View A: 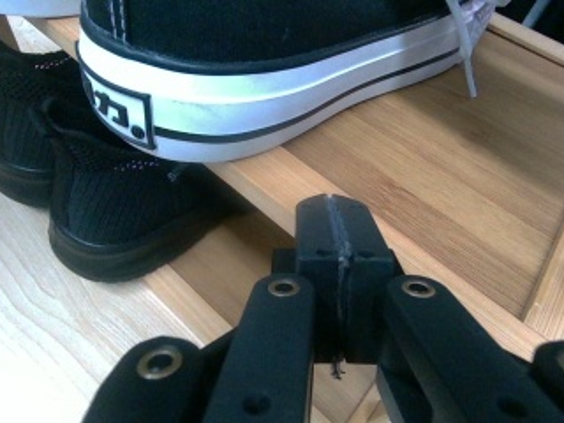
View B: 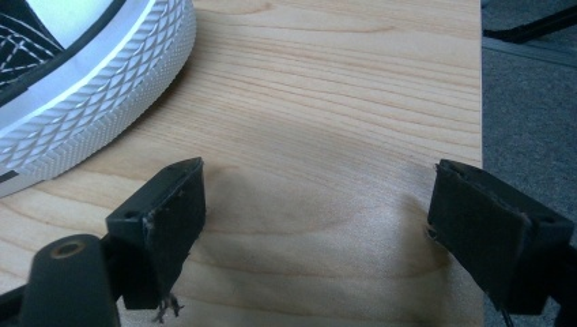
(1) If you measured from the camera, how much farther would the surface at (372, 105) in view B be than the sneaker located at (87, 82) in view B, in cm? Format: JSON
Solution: {"value_cm": 3.5}
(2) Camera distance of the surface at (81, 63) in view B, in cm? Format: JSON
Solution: {"value_cm": 9.1}
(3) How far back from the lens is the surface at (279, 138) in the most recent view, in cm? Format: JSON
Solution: {"value_cm": 12.0}
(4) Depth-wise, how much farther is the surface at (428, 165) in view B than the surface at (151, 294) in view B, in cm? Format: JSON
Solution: {"value_cm": 4.9}
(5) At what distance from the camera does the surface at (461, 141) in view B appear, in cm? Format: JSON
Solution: {"value_cm": 11.9}
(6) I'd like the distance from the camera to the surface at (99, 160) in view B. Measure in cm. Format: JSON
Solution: {"value_cm": 11.6}
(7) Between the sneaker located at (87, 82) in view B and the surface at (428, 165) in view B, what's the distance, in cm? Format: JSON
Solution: {"value_cm": 12.2}
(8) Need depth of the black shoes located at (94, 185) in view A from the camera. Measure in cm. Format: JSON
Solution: {"value_cm": 23.2}
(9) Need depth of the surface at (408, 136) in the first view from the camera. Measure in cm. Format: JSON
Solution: {"value_cm": 15.4}
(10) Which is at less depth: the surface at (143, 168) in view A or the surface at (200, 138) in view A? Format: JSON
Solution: {"value": "surface at (200, 138) in view A"}
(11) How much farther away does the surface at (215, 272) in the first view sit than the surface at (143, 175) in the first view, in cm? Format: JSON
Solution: {"value_cm": 6.0}
